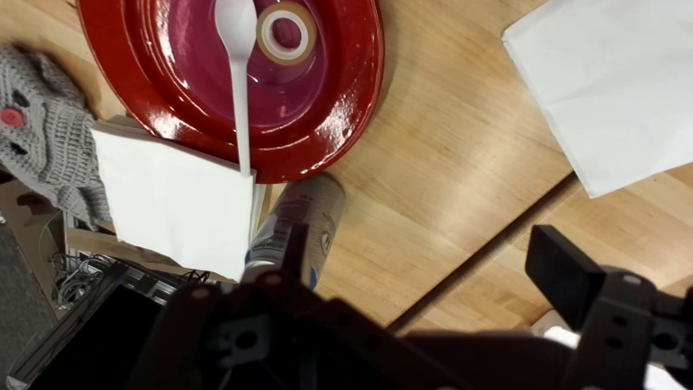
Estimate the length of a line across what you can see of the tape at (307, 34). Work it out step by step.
Physical size ≈ 4.6 cm
Edge pixels: (256, 33), (316, 33)
Apparent size = 316 - 256 = 60 px
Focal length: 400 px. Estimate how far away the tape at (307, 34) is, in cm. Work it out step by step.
Depth = focal length * physical size / apparent size = 400 * 4.6 / 60 = 30.7 cm
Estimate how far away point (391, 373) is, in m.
0.072
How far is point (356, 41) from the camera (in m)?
0.292
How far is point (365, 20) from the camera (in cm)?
27.8
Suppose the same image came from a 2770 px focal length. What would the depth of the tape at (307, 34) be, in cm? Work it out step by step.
Depth = focal length * physical size / apparent size = 2770 * 4.6 / 60 = 212.4 cm
